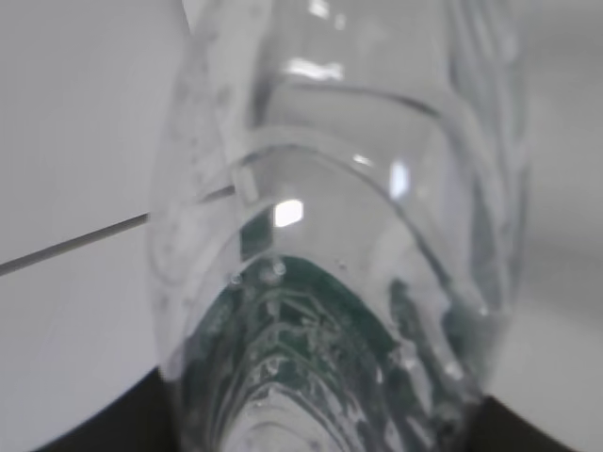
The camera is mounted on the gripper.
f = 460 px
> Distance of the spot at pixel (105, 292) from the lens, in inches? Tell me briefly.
The spot at pixel (105, 292) sits about 14.6 inches away.
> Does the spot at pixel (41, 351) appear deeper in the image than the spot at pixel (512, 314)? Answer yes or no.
Yes
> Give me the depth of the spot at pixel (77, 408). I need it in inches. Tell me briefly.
Its depth is about 14.4 inches.
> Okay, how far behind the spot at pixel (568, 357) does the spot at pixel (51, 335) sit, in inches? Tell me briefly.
I'd say 5.1 inches.
